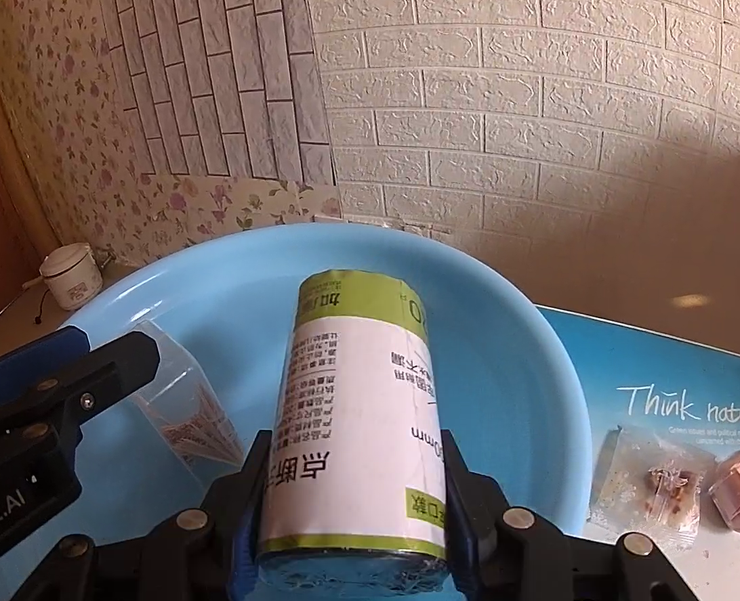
1. Is the roll at (x=352, y=395) nearer to the point the photo was taken from than the spot at (x=320, y=80)?
yes
2. Can you tell how far the snack packet at (x=650, y=486) is from the camera? Round it. Say it as you would aloud.
seven inches
3. Distance of the snack packet at (x=650, y=486) relative to the spot at (x=189, y=389)? Round it. Say it as you would aloud.
ten inches
4. Between the spot at (x=535, y=509) and the basin at (x=522, y=382), how much farther out is the latter? Round it. Say it as you would aloud.
two inches
